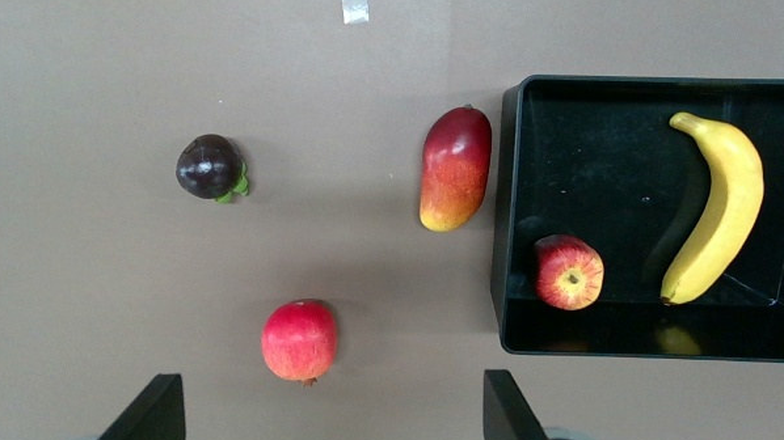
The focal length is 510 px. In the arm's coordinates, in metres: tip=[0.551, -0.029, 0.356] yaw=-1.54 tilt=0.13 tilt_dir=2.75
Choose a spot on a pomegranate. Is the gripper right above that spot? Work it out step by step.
Pomegranate: pixel (298, 341)
Going straight down, the gripper lands at: (377, 180)
Gap right in the picture: about -0.075 m
Gap up in the picture: about -0.144 m
Picture right, in the arm's axes = (cos(yaw), sin(yaw)) = (cos(-1.54), sin(-1.54)) = (0.031, -1.000)
Picture up, in the arm's axes = (-sin(yaw), cos(yaw)) = (1.000, 0.031)
Move = gap right * picture right + gap up * picture up = -0.075 * (0.031, -1.000) + (-0.144) * (1.000, 0.031) = (-0.146, 0.071) m
Target = tip + move = (0.551, -0.029) + (-0.146, 0.071) = (0.405, 0.042) m
Distance to move = sqrt((-0.146)^2 + 0.071^2) = 0.162 m
Lined up (within 0.02 m)? 0.162 >= 0.02, so no
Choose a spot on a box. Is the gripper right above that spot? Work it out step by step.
Box: pixel (614, 159)
Going straight down, the gripper lands at: (377, 180)
Gap right in the picture: about 0.237 m
Gap up in the picture: about 0.020 m
Picture right, in the arm's axes = (cos(yaw), sin(yaw)) = (cos(-1.54), sin(-1.54)) = (0.031, -1.000)
Picture up, in the arm's axes = (-sin(yaw), cos(yaw)) = (1.000, 0.031)
Move = gap right * picture right + gap up * picture up = 0.237 * (0.031, -1.000) + 0.020 * (1.000, 0.031) = (0.027, -0.236) m
Target = tip + move = (0.551, -0.029) + (0.027, -0.236) = (0.578, -0.265) m
Distance to move = sqrt(0.027^2 + (-0.236)^2) = 0.238 m
Lined up (within 0.02 m)? 0.238 >= 0.02, so no
